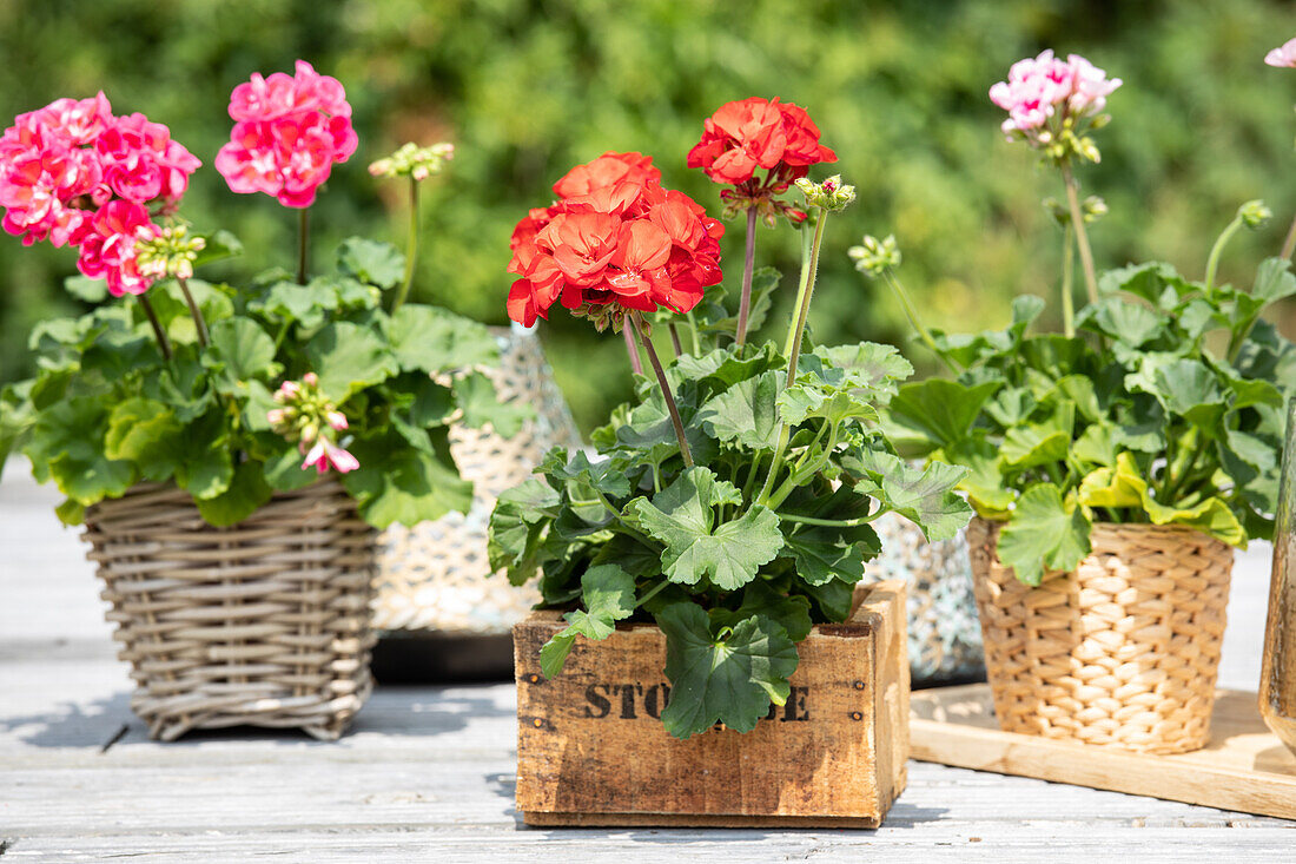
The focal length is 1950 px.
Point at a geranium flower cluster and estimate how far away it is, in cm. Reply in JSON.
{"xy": [612, 245], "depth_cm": 93.5}
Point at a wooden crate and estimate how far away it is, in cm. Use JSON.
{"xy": [715, 769], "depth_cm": 104.6}
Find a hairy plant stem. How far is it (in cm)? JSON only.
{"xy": [794, 343], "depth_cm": 100.1}
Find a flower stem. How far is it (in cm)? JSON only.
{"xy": [806, 296], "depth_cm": 100.5}
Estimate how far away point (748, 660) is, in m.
1.012
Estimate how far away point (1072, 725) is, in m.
1.164
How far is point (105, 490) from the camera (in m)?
1.200
